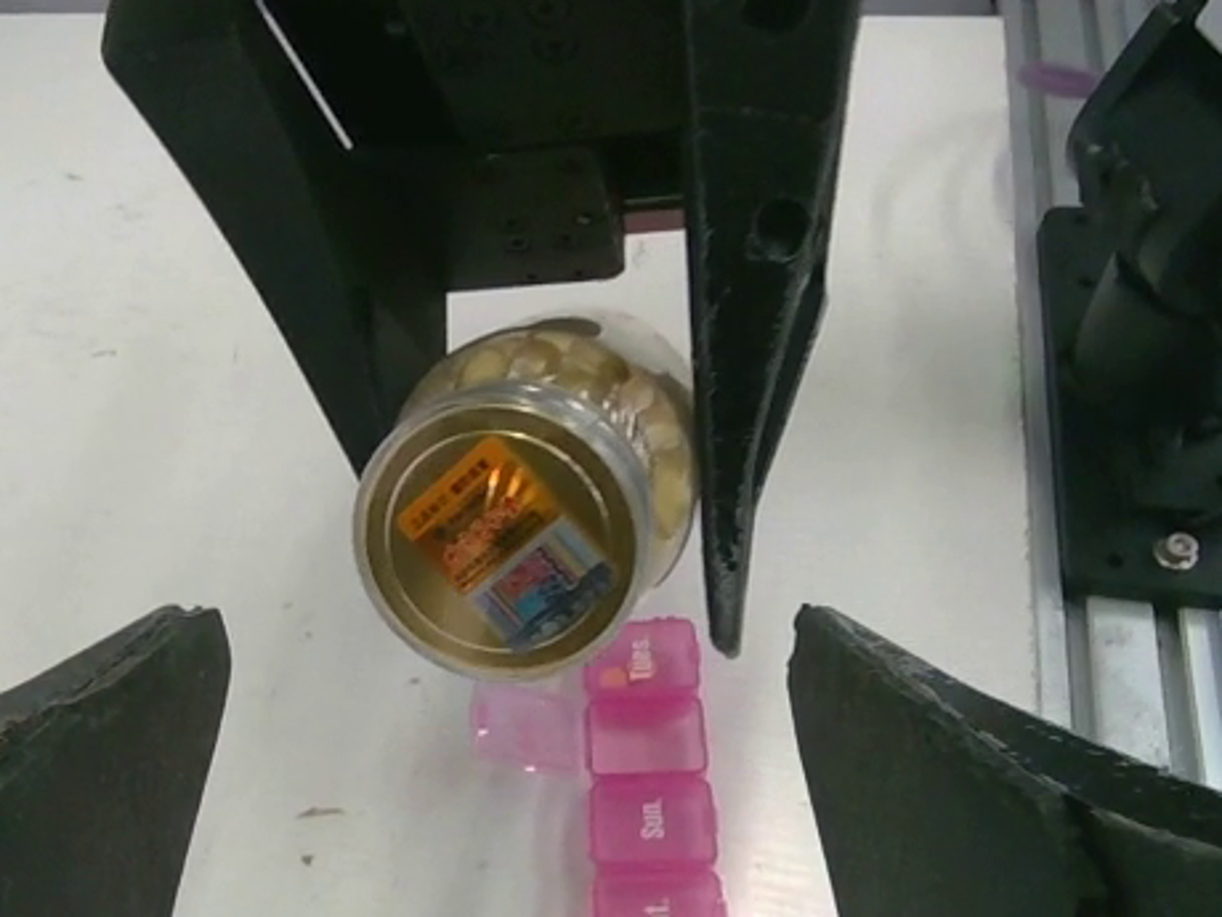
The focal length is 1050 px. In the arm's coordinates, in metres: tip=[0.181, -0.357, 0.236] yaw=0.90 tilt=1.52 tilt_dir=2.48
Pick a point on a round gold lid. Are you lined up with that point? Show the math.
Round gold lid: pixel (495, 530)
Where the gripper would land if lowered vertically: (501, 633)
Gap right in the image ≈ 0.002 m
Gap up in the image ≈ 0.005 m
Image right, in the arm's axes = (cos(yaw), sin(yaw)) = (cos(0.90), sin(0.90)) = (0.622, 0.783)
Image up, in the arm's axes = (-sin(yaw), cos(yaw)) = (-0.783, 0.622)
Move = gap right · image right + gap up · image up = 0.002 · (0.622, 0.783) + 0.005 · (-0.783, 0.622) = (-0.003, 0.005) m
Target = tip + move = (0.181, -0.357) + (-0.003, 0.005) = (0.178, -0.352) m
Length of the move = √((-0.003)² + 0.005²) = 0.006 m
Lined up (within 0.02 m)? 0.006 < 0.02, so yes
